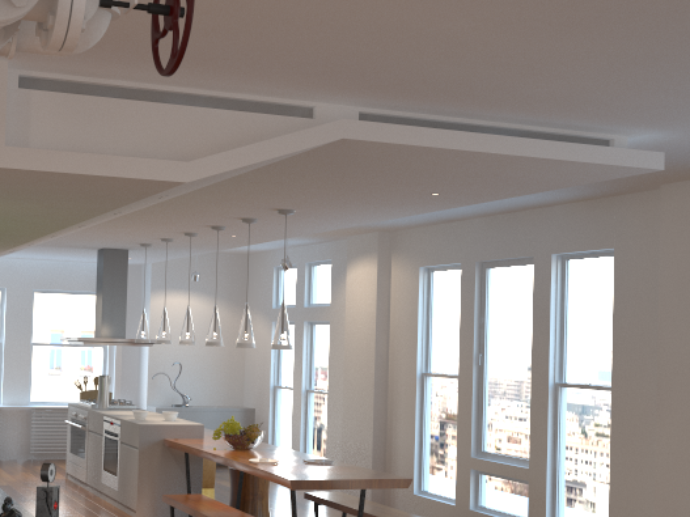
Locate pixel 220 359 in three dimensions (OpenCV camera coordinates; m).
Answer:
(-1.60, 1.30, 14.88)

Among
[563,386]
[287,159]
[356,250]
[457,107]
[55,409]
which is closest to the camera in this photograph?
[457,107]

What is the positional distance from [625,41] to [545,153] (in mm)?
1518

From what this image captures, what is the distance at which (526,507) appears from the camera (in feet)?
30.8

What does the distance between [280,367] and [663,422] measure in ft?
23.2

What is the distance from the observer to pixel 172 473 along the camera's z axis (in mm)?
10071

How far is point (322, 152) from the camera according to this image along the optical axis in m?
5.73

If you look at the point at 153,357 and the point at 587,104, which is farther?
the point at 153,357

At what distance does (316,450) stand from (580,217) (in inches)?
208

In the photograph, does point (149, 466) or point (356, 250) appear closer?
point (149, 466)

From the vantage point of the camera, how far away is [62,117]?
490cm

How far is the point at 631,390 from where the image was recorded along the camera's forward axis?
825 cm

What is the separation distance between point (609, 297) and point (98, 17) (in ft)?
22.0

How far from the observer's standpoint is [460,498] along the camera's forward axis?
33.3ft

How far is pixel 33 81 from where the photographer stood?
16.0ft

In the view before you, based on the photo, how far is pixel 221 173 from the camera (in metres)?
5.18

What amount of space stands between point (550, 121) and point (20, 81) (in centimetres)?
255

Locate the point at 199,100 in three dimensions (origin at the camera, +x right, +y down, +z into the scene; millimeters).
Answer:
(-654, -712, 5212)

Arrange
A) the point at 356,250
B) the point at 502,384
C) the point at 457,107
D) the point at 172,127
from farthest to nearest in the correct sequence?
the point at 356,250 → the point at 502,384 → the point at 457,107 → the point at 172,127

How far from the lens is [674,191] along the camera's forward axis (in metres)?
7.81

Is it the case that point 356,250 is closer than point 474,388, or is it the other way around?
point 474,388

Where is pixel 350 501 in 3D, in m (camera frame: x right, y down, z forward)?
(0.04, 1.86, 8.84)

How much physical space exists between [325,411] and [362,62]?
8635mm
